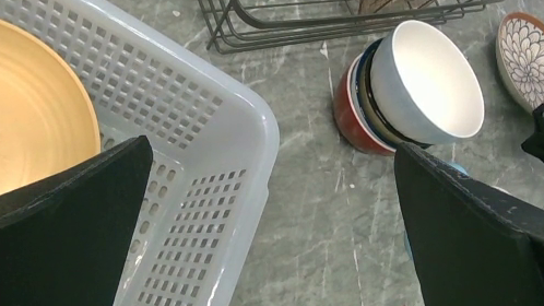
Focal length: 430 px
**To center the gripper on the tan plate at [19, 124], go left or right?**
Left

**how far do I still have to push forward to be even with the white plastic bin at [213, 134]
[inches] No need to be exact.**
4 inches

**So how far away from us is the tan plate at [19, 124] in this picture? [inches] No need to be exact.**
11 inches

